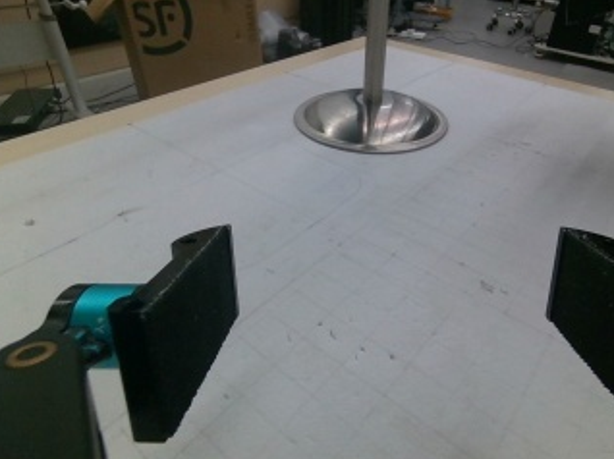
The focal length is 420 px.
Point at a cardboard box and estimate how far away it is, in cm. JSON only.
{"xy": [190, 37], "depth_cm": 171.2}
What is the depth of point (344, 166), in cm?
33.8
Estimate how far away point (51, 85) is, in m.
2.077
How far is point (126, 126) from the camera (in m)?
0.383
